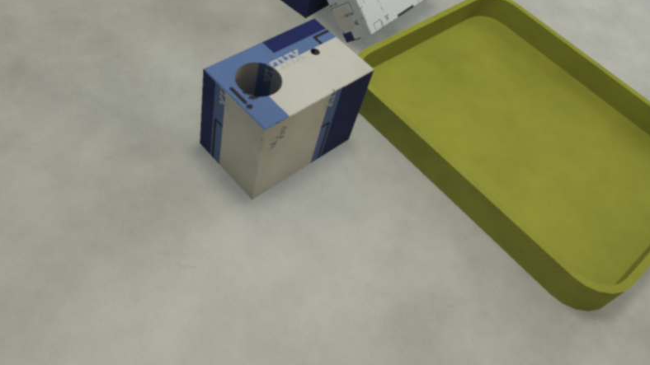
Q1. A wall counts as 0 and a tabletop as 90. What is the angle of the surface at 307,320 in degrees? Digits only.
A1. 90

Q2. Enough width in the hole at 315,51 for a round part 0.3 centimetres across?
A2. yes

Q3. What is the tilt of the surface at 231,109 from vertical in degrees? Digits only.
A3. 0

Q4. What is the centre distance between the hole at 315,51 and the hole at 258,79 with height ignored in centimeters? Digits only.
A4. 4.0

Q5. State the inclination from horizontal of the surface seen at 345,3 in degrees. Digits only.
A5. 90

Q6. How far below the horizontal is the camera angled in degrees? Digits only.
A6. 53

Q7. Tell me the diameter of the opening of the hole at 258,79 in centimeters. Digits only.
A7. 2.5

